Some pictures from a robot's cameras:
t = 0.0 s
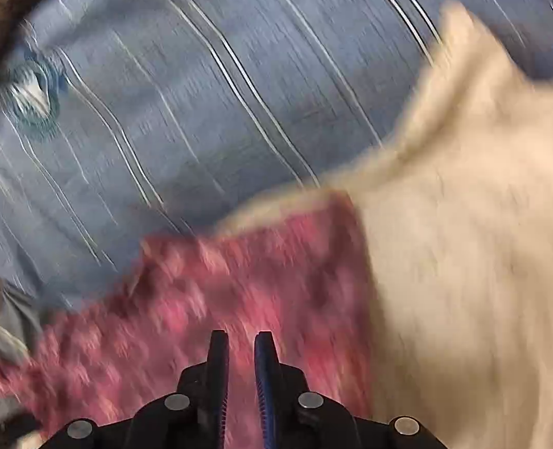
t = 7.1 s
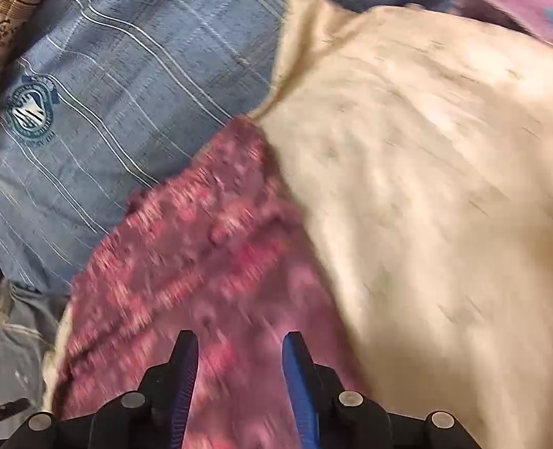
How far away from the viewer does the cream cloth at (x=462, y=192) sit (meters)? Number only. 0.147
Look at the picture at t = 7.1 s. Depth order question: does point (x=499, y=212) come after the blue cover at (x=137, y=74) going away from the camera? no
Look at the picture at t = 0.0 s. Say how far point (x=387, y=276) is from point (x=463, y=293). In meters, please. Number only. 0.049
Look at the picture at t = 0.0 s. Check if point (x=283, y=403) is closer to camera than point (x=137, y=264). yes
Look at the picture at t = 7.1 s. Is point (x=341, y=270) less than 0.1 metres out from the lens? no
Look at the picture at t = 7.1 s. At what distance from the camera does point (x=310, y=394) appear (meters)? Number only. 0.081
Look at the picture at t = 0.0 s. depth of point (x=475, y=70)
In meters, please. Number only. 0.180
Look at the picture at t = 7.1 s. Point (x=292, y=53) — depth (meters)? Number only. 0.317
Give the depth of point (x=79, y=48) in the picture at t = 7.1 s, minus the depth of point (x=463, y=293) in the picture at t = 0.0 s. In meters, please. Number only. 0.207
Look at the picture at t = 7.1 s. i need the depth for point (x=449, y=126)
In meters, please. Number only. 0.170
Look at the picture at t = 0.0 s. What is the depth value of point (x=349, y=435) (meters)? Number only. 0.060
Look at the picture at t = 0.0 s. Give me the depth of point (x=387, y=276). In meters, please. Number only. 0.180
